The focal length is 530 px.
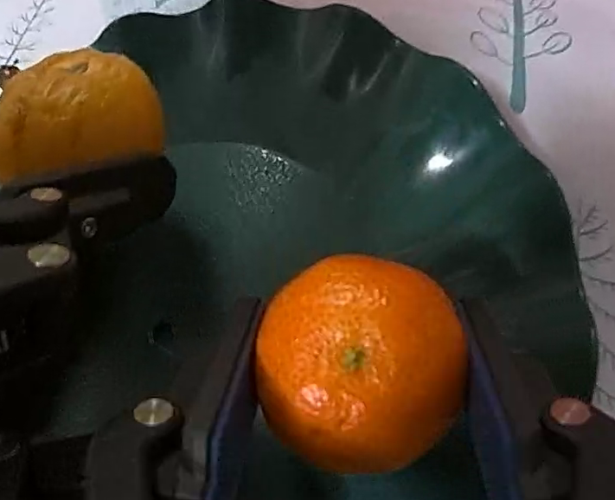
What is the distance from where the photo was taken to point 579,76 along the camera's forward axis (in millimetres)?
176

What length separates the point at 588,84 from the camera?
0.174 metres

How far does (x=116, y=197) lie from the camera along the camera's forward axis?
0.122 meters

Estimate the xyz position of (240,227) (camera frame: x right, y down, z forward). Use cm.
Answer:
(-2.2, -0.7, 17.2)

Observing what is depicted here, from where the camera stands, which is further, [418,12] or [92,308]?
[418,12]

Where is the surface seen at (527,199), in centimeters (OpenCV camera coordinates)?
(6.1, -1.3, 13.8)

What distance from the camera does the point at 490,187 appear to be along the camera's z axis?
0.146m

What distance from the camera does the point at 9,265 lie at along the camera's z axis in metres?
0.073

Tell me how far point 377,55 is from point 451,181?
0.050 m

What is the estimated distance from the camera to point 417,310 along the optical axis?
9.9 centimetres

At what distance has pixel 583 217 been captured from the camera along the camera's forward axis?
0.519ft

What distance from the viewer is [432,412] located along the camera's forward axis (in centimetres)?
9.5

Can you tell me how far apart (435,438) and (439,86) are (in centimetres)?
10.7

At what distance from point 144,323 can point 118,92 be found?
0.243ft

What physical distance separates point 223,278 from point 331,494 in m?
0.074

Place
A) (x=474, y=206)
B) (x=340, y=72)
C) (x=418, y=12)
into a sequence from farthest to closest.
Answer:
(x=418, y=12)
(x=340, y=72)
(x=474, y=206)

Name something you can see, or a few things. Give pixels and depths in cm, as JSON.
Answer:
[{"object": "yellow fruit", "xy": [76, 118], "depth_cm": 12.3}, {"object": "bright orange tangerine", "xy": [361, 361], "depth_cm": 9.3}]

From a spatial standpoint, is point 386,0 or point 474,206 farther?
point 386,0
